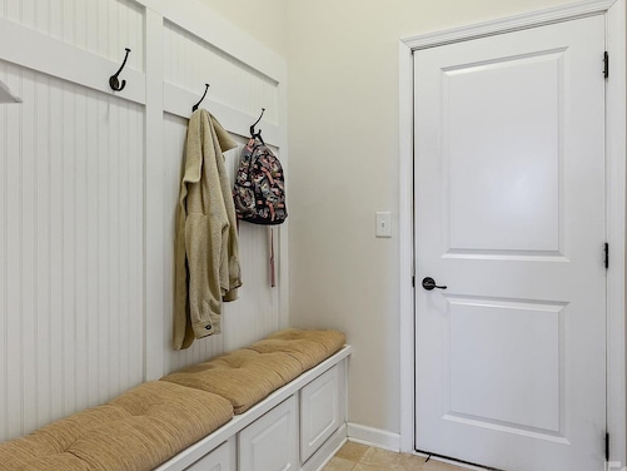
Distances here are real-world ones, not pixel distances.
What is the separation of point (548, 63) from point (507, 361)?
4.38 feet

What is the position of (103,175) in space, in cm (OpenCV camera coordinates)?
(-71, -20, 148)

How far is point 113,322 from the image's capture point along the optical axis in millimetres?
1518

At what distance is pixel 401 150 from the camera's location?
2101mm

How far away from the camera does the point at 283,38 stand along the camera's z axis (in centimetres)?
242

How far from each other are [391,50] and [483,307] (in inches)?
53.1

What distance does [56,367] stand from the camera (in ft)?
4.46

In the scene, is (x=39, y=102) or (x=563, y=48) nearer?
(x=39, y=102)

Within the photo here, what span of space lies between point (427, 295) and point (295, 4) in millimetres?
1771

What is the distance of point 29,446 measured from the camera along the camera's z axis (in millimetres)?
1146

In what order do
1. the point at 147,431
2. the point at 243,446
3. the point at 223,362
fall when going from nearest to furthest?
the point at 147,431 → the point at 243,446 → the point at 223,362

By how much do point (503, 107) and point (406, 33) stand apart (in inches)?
24.5

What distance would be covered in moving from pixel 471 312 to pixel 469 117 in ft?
3.01

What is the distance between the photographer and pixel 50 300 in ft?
4.42

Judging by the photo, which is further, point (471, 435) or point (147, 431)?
point (471, 435)

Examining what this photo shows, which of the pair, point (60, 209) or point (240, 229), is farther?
point (240, 229)

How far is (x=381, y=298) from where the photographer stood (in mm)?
2190

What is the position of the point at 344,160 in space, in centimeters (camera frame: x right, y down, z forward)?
(17, -40, 227)

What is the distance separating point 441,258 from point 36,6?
1803 millimetres

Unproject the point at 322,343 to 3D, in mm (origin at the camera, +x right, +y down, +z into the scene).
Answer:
(46, 526, 2064)

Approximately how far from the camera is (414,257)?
2.11 meters

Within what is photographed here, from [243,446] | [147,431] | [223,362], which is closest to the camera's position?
[147,431]

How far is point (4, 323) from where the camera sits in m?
1.24
